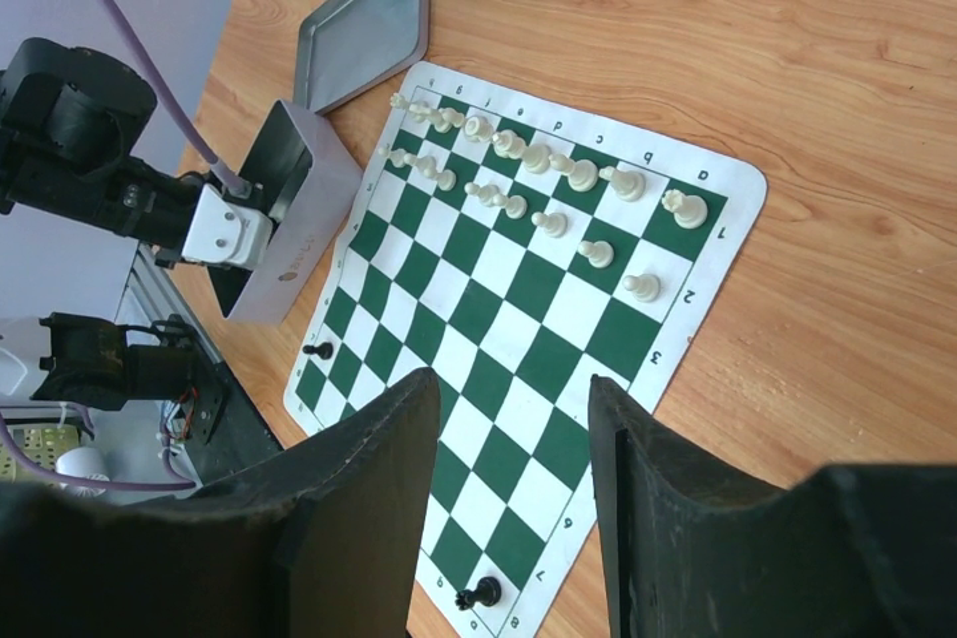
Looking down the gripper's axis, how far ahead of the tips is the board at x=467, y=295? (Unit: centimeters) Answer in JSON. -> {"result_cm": 18.9}
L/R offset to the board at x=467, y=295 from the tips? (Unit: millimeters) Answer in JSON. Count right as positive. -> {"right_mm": -42}
